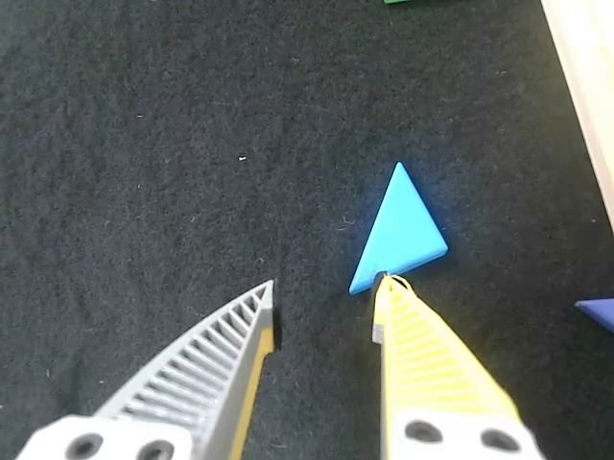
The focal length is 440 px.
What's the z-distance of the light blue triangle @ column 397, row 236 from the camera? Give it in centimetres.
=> around 14.0 centimeters
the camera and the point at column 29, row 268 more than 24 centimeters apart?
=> no
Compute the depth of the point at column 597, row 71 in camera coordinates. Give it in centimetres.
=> around 14.2 centimeters
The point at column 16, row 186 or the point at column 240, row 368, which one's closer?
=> the point at column 240, row 368
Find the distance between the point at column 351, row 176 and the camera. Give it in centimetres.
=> around 15.6 centimeters
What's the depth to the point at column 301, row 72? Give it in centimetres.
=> around 17.1 centimeters
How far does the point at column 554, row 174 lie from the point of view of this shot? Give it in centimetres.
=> around 14.0 centimeters
